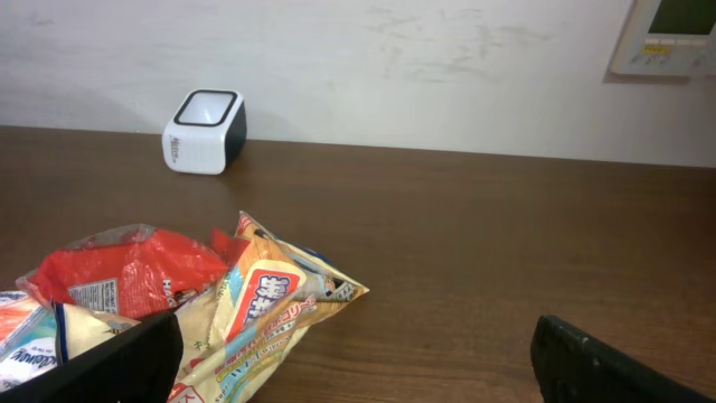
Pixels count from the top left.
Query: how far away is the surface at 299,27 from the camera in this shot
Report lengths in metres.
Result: 0.536 m
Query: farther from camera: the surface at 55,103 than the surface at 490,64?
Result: Yes
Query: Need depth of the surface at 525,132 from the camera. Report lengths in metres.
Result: 0.590 m
